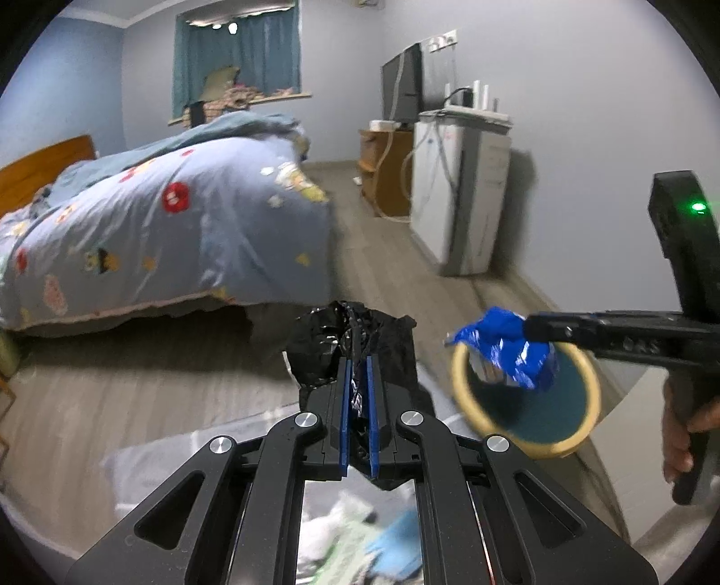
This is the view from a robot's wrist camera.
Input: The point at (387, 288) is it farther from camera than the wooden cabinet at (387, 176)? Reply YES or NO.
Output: NO
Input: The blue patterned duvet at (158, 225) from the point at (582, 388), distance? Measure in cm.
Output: 91.0 centimeters
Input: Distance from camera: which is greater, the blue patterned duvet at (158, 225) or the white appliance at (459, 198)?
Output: the white appliance
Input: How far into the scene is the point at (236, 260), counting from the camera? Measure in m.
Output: 0.541 meters
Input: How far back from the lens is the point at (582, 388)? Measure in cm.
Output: 32.9 centimeters
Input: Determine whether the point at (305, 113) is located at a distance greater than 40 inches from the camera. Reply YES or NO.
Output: YES
